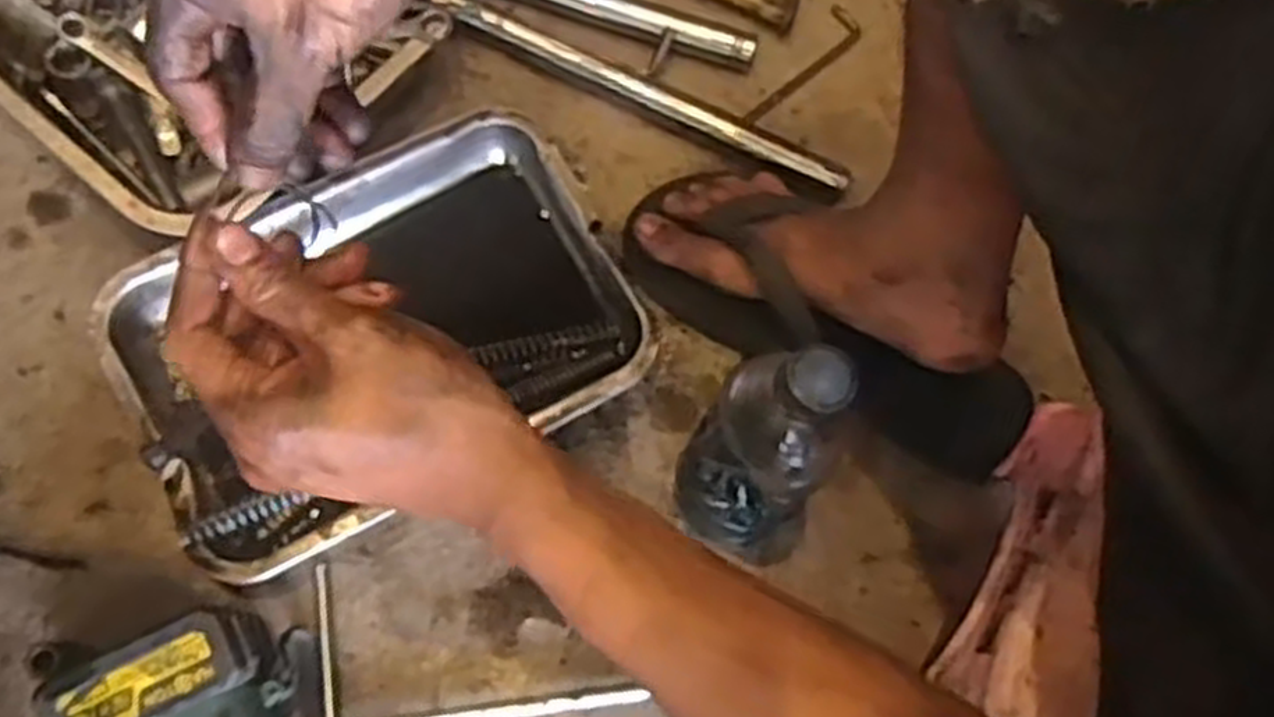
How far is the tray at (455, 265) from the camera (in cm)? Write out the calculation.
Edge pixels: (145, 455), (594, 232)
Physical size ≈ 31.1 cm
Apparent size = √((594 − 145)² + (455 − 232)²) = 501 px
Focal length ≈ 1090 px
Depth = focal length × physical size ÷ apparent size = 1090 × 31.1 ÷ 501 = 67.7 cm
